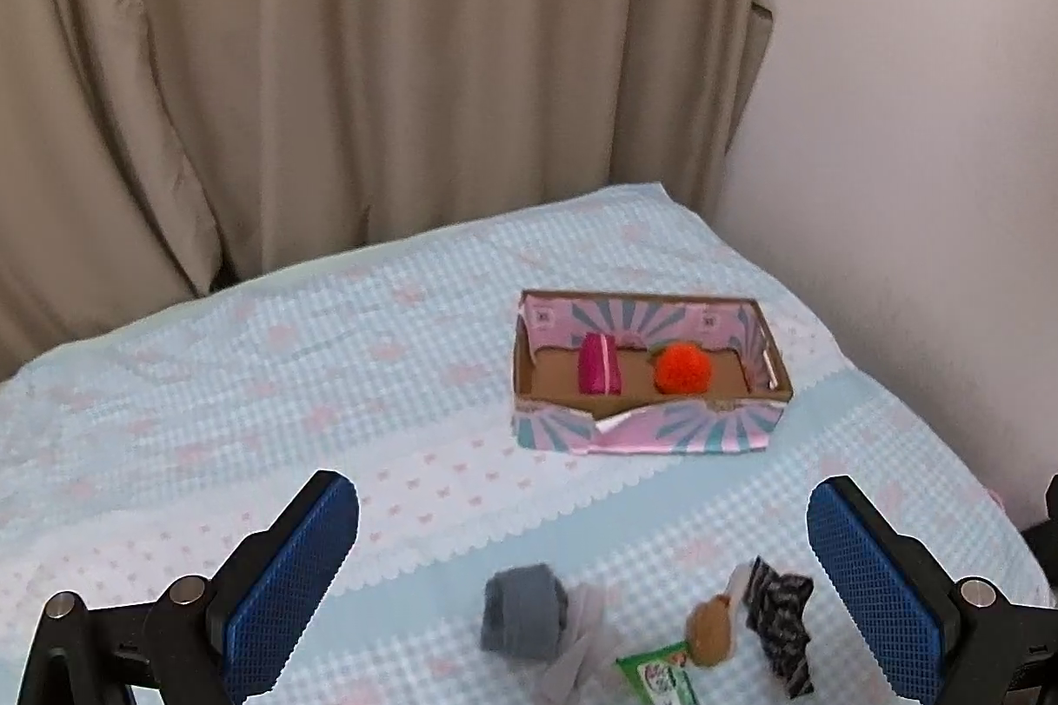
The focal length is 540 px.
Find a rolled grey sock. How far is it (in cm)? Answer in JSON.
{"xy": [522, 612], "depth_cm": 42.0}
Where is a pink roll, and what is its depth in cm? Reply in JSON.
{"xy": [601, 363], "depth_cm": 63.5}
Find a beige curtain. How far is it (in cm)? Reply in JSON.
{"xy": [281, 55], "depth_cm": 59.9}
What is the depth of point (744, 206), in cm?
110.2
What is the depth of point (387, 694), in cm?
39.2
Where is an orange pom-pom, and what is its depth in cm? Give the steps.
Location: (680, 368)
Opposite edges: (654, 369), (713, 369)
Apparent size = 713 - 654 = 59 px
Physical size ~ 7.5 cm
Distance from the camera = focal length * physical size / apparent size = 540 * 7.5 / 59 = 68.6 cm
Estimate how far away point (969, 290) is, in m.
0.685
